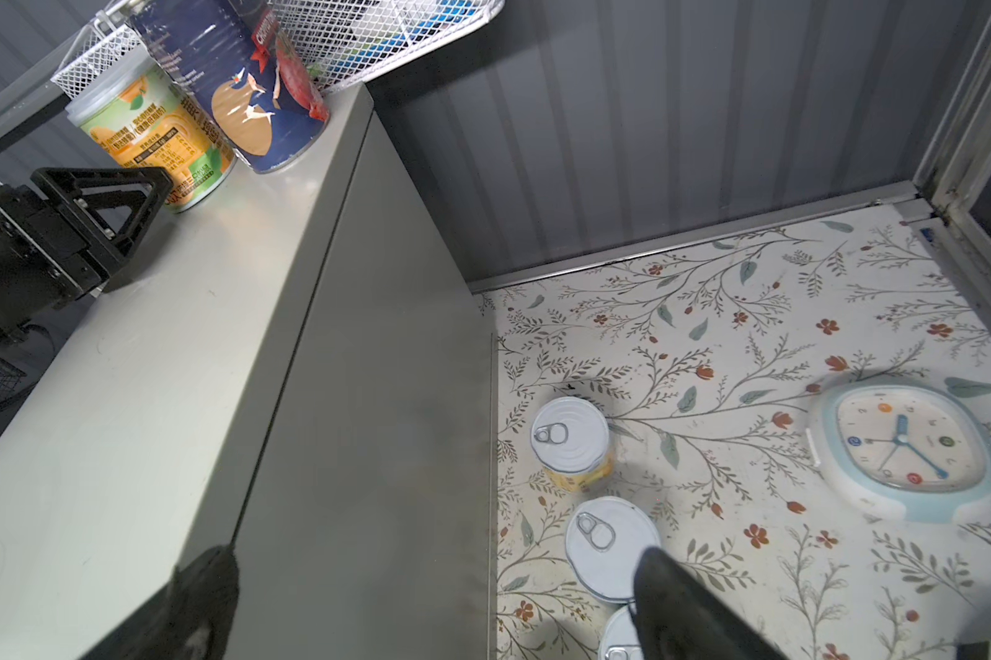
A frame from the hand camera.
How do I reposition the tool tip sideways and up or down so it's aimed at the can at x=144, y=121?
Left: 20.4 centimeters, up: 8.0 centimeters.

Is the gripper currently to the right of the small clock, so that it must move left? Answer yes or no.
No.

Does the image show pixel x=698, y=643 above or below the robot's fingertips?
Below.

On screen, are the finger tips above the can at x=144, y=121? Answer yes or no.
No.

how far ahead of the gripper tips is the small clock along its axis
18.5 centimeters.

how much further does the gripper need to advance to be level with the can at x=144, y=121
27.1 centimeters.

